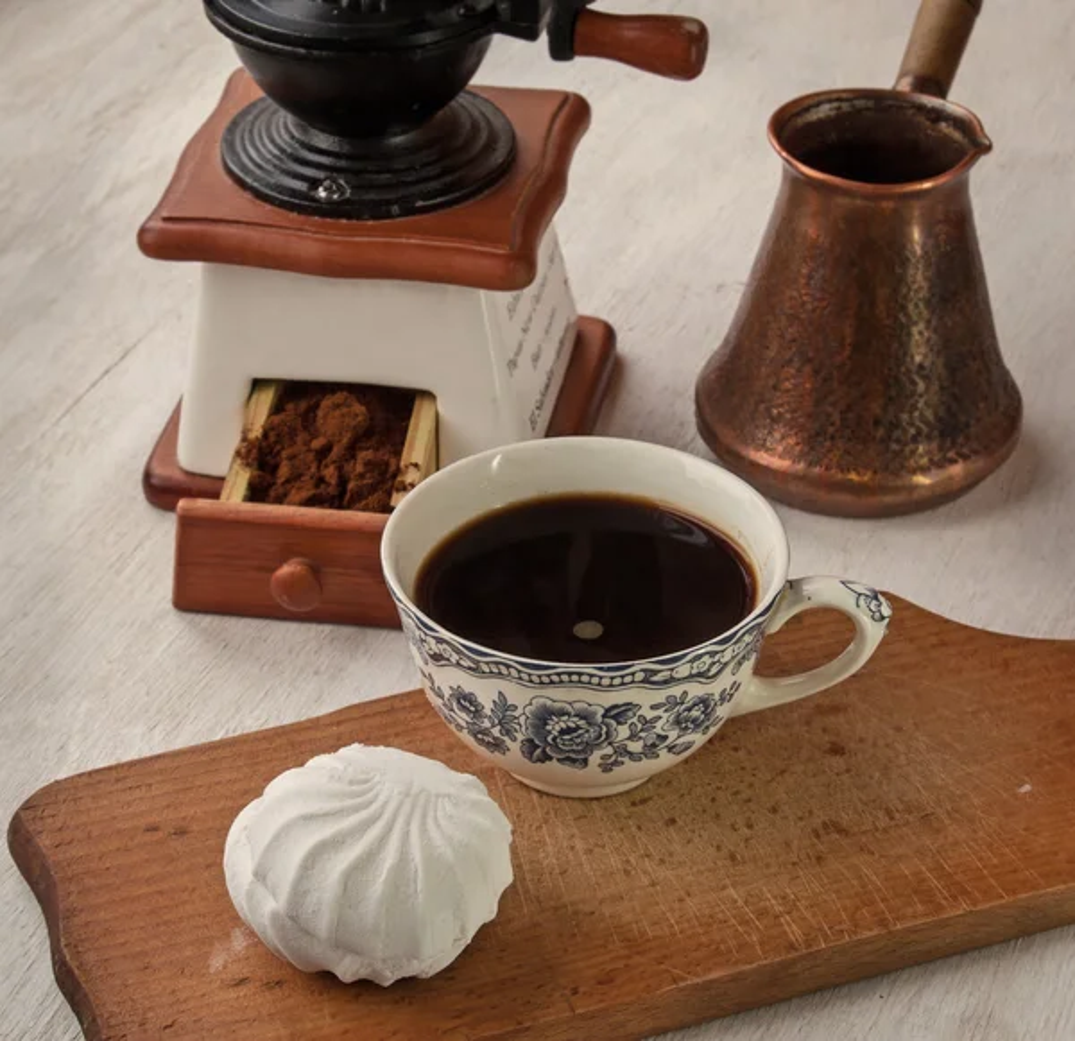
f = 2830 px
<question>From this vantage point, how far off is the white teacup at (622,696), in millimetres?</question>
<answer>628</answer>
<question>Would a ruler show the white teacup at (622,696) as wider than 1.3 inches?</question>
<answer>yes</answer>
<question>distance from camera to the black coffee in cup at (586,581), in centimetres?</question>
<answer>67.3</answer>
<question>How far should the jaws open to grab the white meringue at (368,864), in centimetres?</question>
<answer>6.2</answer>
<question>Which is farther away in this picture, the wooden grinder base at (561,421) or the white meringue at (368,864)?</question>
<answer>wooden grinder base</answer>
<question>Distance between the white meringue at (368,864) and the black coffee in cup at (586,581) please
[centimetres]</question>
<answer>9.7</answer>
